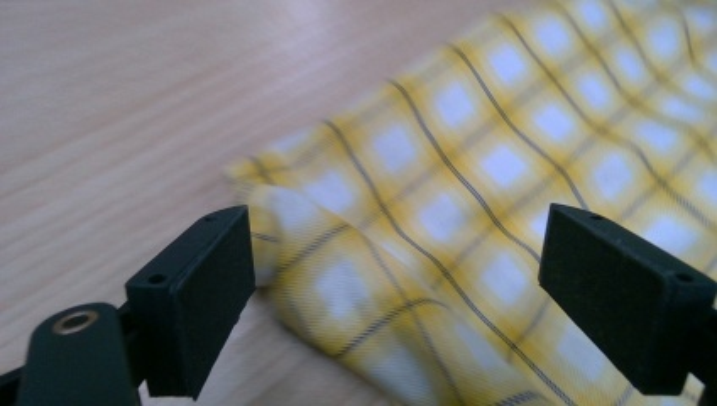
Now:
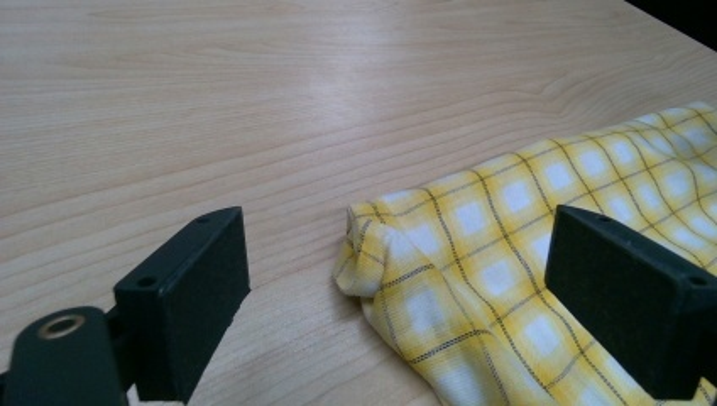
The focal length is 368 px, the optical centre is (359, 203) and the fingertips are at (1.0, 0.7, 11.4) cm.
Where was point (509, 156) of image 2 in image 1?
[441, 51]
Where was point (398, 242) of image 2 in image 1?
[293, 207]
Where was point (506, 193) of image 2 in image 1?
[440, 105]
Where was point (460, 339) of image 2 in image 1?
[391, 317]
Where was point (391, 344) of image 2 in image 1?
[307, 339]
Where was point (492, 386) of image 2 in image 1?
[437, 373]
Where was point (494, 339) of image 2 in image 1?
[436, 306]
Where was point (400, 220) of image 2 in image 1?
[297, 173]
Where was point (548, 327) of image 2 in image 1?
[513, 266]
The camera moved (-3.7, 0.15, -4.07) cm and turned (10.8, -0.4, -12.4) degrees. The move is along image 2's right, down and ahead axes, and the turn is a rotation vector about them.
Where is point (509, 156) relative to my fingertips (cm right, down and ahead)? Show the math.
In image 1: (441, 51)
Lens distortion: small
With the camera's turn undone = (441, 51) rotated by (-10.8, 0.4, 12.4) degrees = (461, 146)
Disparity in x = 461 − 509 = -48 px
Pixels from centre = 461 − 359 = 102 px
Depth = (focal length × move right − pixels from centre × move ahead) ÷ disparity = (368 × (-3.7) − 102 × (-4.07)) ÷ (-48) = (-1361.6 − (-415.14)) ÷ (-48) = -946.46 ÷ (-48) = 19.7 cm
Right of the camera = (x − centre x) × depth ÷ focal length = (509 − 359) × 19.7 ÷ 368 = 8.0 cm
Down from the camera = (y − centre y) × depth ÷ focal length = (156 − 203) × 19.7 ÷ 368 = -2.5 cm
From the fingertips = (right, down, depth) − fingertips = (8.0, -2.5, 19.7) − (1.0, 0.7, 11.4) = (7.0, -3.2, 8.3) cm
Is that point where the fingertips would close? no
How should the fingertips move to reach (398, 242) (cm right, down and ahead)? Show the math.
In image 1: (293, 207)
Lens distortion: small
With the camera's turn undone = (293, 207) rotated by (-10.8, 0.4, 12.4) degrees = (288, 262)
Disparity in x = 288 − 398 = -110 px
Pixels from centre = 288 − 359 = -71 px
Depth = (focal length × move right − pixels from centre × move ahead) ÷ disparity = (368 × (-3.7) − (-71) × (-4.07)) ÷ (-110) = (-1361.6 − 288.97) ÷ (-110) = -1650.57 ÷ (-110) = 15.0 cm
Right of the camera = (x − centre x) × depth ÷ focal length = (398 − 359) × 15.0 ÷ 368 = 1.6 cm
Down from the camera = (y − centre y) × depth ÷ focal length = (242 − 203) × 15.0 ÷ 368 = 1.6 cm
From the fingertips = (right, down, depth) − fingertips = (1.6, 1.6, 15.0) − (1.0, 0.7, 11.4) = (0.6, 0.9, 3.6) cm
Is that point where the fingertips would close? no
